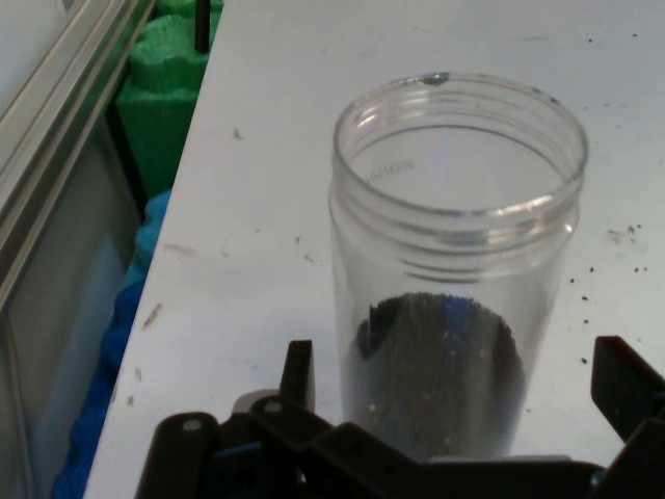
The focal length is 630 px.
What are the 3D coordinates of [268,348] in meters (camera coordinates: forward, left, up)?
(0.336, 0.034, -0.053)

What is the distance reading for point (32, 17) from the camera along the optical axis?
2.125ft

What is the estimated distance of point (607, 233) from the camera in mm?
386

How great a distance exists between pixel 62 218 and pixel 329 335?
47.1 cm

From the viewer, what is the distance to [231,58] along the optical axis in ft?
1.87

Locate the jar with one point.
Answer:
(458, 261)

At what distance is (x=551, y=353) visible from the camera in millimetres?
325

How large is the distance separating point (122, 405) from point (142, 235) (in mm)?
430

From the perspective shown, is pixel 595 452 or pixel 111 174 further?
pixel 111 174

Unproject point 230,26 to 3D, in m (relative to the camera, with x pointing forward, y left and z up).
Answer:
(0.618, 0.100, 0.218)

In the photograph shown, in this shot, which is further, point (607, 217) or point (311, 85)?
point (311, 85)

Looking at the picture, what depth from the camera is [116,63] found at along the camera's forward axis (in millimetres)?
684

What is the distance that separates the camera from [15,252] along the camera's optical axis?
0.46 m

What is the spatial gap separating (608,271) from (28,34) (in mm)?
583

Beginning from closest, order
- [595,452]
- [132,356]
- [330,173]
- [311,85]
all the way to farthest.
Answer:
1. [595,452]
2. [132,356]
3. [330,173]
4. [311,85]

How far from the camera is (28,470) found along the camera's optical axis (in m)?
0.61

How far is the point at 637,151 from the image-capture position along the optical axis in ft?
1.45

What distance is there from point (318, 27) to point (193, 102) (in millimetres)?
175
